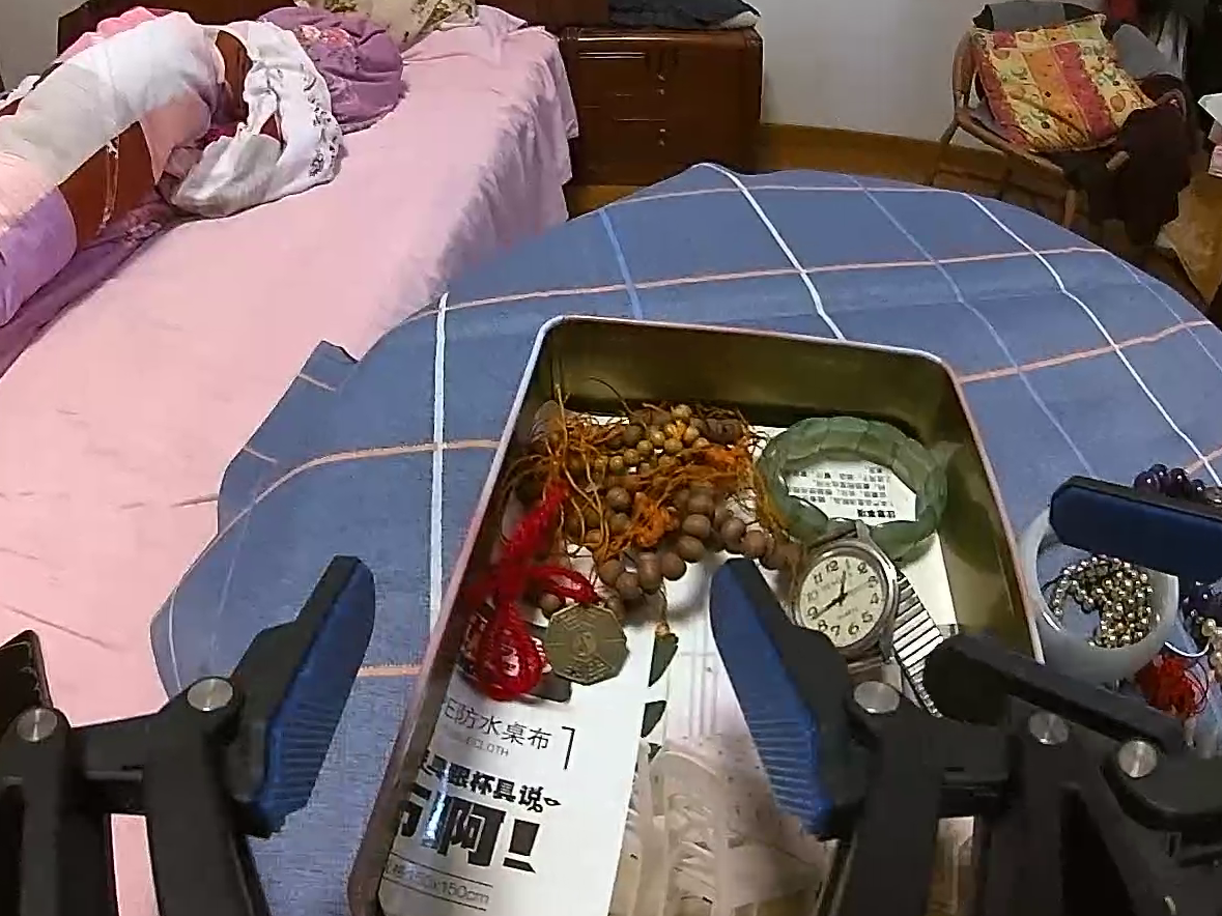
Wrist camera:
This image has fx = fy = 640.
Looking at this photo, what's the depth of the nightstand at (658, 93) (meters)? 1.536 m.
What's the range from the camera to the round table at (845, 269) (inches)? 12.1 in.
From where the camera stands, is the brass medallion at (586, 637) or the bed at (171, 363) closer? The brass medallion.
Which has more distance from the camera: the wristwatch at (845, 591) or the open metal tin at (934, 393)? The open metal tin.
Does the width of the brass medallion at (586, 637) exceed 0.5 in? Yes.
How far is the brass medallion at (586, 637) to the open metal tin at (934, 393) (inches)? 5.8 in.
